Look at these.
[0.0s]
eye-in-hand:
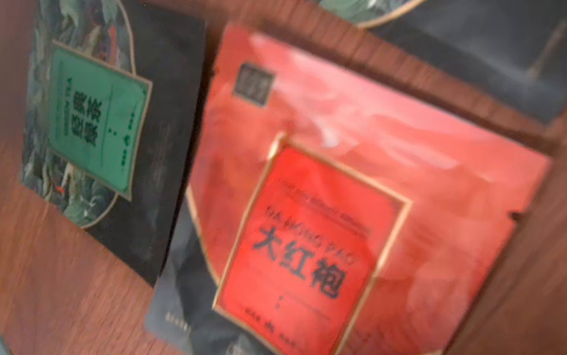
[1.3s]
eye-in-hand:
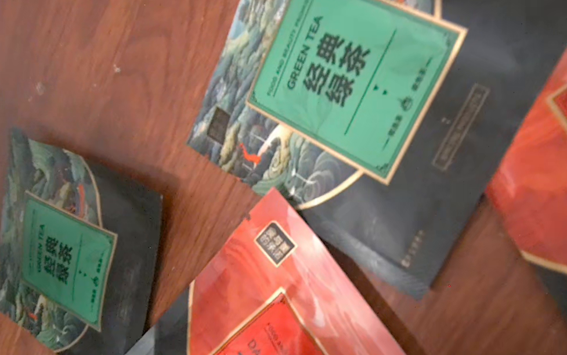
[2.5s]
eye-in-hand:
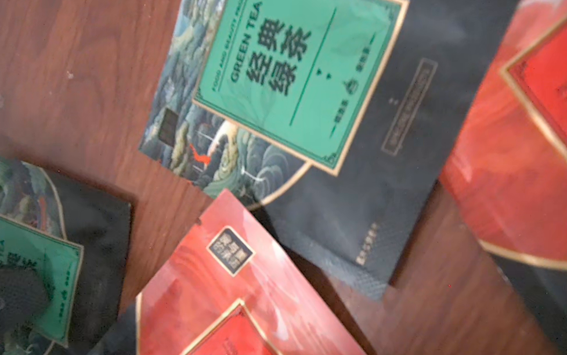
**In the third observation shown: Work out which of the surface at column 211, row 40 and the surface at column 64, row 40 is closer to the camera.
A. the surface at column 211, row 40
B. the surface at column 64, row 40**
A

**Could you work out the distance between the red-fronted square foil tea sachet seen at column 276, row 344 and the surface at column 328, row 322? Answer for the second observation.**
1.8 centimeters

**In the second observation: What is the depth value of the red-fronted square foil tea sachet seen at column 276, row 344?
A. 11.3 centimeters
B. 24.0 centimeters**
A

